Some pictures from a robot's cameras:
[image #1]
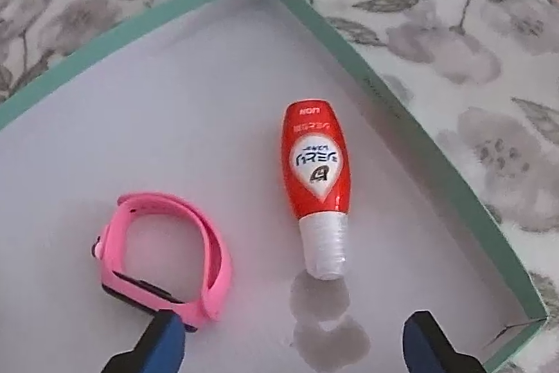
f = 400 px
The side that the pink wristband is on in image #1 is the left.
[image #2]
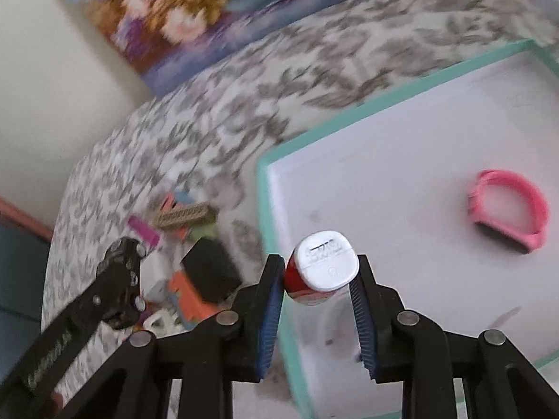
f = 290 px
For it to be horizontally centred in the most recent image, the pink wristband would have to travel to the left.
